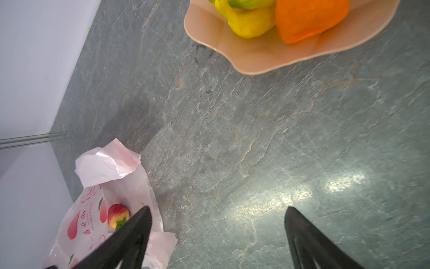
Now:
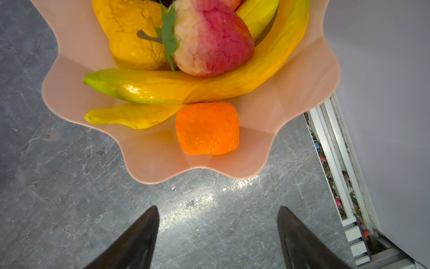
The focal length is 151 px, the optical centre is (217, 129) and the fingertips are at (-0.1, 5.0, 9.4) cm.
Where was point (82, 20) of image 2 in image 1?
out of view
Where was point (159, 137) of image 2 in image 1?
[257, 50]
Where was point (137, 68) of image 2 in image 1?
out of view
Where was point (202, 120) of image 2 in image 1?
out of view
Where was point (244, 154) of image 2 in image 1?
[357, 24]
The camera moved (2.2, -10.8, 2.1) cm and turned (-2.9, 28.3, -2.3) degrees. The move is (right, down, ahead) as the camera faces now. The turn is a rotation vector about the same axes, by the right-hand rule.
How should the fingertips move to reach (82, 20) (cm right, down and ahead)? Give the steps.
Match in image 1: out of view, so can't triangulate
Depth ≈ 13.8 cm
Right of the camera ≈ -12.4 cm
Down from the camera ≈ -9.4 cm
From the fingertips = (right, down, depth) - fingertips = (-12.4, -9.4, 13.8) - (-0.1, 5.0, 9.4) = (-12.3, -14.4, 4.4) cm
Between the fingers? no
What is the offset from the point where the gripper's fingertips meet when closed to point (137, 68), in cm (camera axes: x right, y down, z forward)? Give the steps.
Match in image 1: out of view, so can't triangulate
Depth ≈ 12.8 cm
Right of the camera ≈ -6.8 cm
Down from the camera ≈ -4.9 cm
From the fingertips = (right, down, depth) - fingertips = (-6.8, -4.9, 12.8) - (-0.1, 5.0, 9.4) = (-6.7, -9.9, 3.4) cm
Between the fingers? no
